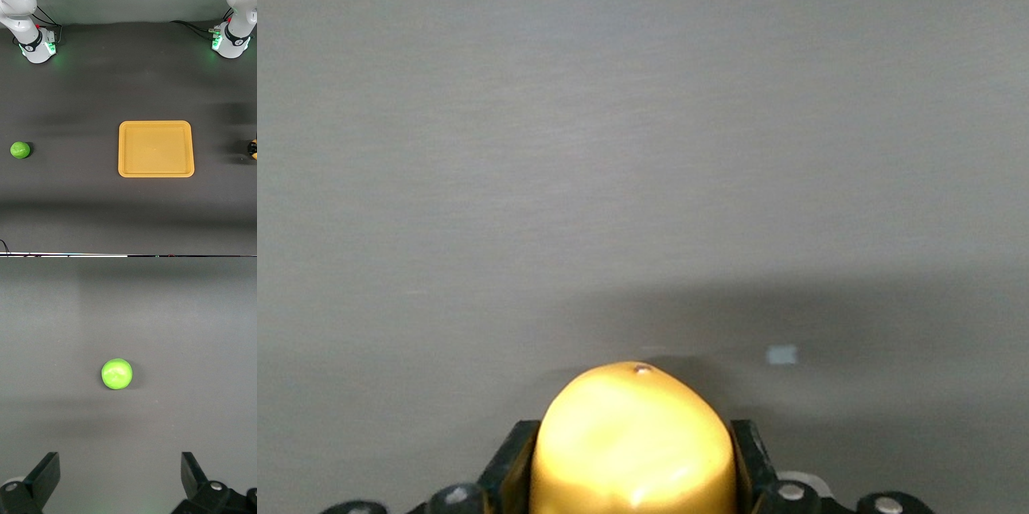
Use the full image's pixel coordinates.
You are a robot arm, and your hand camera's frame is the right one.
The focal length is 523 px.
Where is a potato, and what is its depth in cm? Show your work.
Location: (632, 461)
Edges: (532, 474), (735, 474)
Apparent span = 735 - 532 = 203 px
Real span ≈ 5.4 cm
Depth = focal length * real span / apparent span = 523 * 5.4 / 203 = 13.9 cm
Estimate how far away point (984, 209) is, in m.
0.175
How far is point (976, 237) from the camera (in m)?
0.175
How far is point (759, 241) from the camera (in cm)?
17.6
